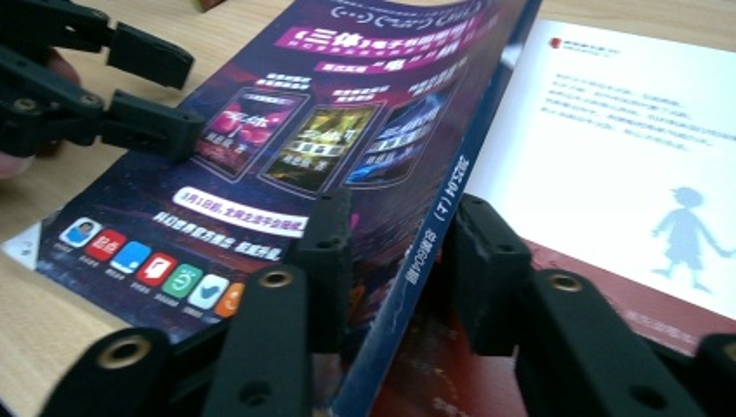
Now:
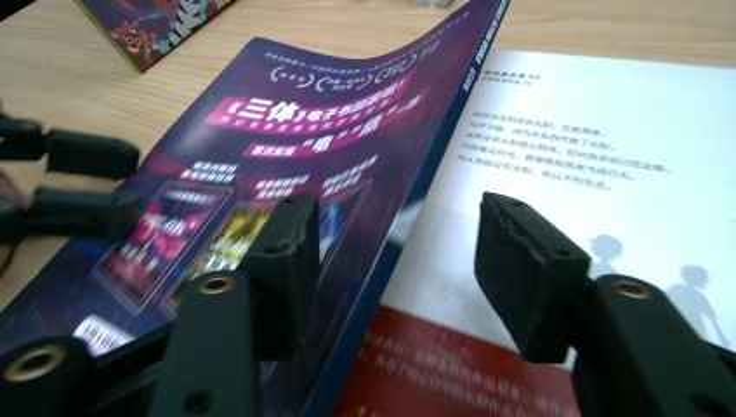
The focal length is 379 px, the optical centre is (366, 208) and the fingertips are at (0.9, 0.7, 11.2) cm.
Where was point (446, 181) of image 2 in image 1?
[531, 127]
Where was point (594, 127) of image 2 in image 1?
[673, 99]
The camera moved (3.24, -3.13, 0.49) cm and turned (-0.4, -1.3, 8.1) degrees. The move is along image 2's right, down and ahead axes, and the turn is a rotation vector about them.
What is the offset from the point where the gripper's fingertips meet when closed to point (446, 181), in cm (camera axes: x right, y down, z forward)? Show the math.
In image 1: (531, 127)
Lens distortion: small
With the camera's turn undone = (531, 127) rotated by (0.4, 1.3, -8.1) degrees = (528, 100)
Disparity in x = 528 - 446 = 82 px
Pixels from centre = 528 - 366 = 162 px
Depth = (focal length * move right - pixels from centre * move ahead) / disparity = (379 * 3.24 - 162 * 0.49) / 82 = (1227.96 - 79.38) / 82 = 1148.58 / 82 = 14.0 cm
Right of the camera = (x - centre x) * depth / focal length = (446 - 366) * 14.0 / 379 = 3.0 cm
Down from the camera = (y - centre y) * depth / focal length = (181 - 208) * 14.0 / 379 = -1.0 cm
Offset = (right, down, depth) - fingertips = (3.0, -1.0, 14.0) - (0.9, 0.7, 11.2) = (2.1, -1.7, 2.8) cm
Is that point where the fingertips would close? no
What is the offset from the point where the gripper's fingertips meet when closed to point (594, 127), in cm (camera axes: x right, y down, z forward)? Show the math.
In image 1: (673, 99)
Lens distortion: small
With the camera's turn undone = (673, 99) rotated by (0.4, 1.3, -8.1) degrees = (669, 50)
Disparity in y = 50 - 127 = -77 px
Pixels from centre = 50 - 208 = -158 px
Depth = (focal length * move down - pixels from centre * move ahead) / disparity = (379 * (-3.13) - (-158) * 0.49) / (-77) = (-1186.27 - (-77.42)) / (-77) = -1108.85 / (-77) = 14.4 cm
Right of the camera = (x - centre x) * depth / focal length = (594 - 366) * 14.4 / 379 = 8.7 cm
Down from the camera = (y - centre y) * depth / focal length = (127 - 208) * 14.4 / 379 = -3.1 cm
Offset = (right, down, depth) - fingertips = (8.7, -3.1, 14.4) - (0.9, 0.7, 11.2) = (7.8, -3.8, 3.2) cm
Is that point where the fingertips would close? no
